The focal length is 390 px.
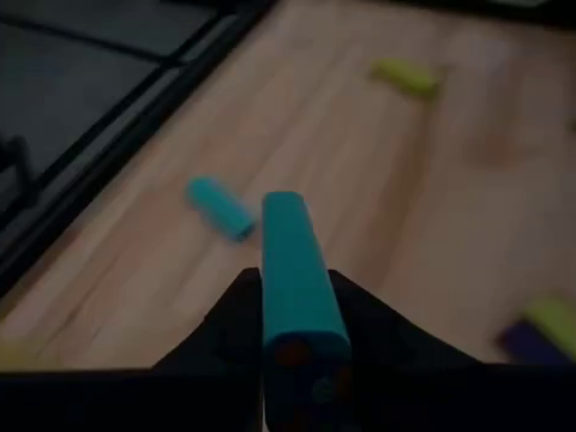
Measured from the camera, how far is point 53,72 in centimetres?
190.1

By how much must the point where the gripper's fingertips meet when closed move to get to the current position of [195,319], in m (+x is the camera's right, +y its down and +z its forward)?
(-0.072, 0.059, 0.180)

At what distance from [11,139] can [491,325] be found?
74.33 inches

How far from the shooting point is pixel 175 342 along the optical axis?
27.9 cm

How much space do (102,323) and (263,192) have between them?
0.572ft

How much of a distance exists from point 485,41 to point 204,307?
0.46m

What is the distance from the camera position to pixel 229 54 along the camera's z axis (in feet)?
1.61

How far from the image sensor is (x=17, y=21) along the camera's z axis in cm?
223.4

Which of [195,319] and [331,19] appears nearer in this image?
[195,319]

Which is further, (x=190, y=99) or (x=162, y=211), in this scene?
(x=190, y=99)

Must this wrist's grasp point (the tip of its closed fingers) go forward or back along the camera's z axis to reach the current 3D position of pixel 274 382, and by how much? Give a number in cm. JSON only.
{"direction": "back", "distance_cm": 4.7}

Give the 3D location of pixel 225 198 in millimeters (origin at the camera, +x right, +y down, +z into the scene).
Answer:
(-56, -15, 339)

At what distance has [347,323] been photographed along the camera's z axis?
0.08m

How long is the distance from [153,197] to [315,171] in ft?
0.51

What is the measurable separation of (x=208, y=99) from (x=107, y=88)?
1.64 meters

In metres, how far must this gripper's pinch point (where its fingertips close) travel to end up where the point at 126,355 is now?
0.22

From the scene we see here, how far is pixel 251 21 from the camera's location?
524 millimetres

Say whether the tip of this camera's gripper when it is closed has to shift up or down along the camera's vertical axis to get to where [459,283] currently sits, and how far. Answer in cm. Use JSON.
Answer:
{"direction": "down", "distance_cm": 3.2}

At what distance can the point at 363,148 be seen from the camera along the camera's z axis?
0.39 meters

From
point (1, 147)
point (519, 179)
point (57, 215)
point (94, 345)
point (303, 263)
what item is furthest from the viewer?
point (1, 147)

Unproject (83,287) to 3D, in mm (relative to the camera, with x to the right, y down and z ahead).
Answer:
(-168, 59, 306)

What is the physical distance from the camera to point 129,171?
1.245ft

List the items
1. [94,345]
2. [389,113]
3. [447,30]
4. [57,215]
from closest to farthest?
[94,345] < [57,215] < [389,113] < [447,30]

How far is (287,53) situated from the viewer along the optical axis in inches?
19.24

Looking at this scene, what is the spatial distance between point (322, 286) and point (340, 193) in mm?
288

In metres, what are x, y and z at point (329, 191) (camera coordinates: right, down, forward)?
(0.037, -0.022, 0.359)
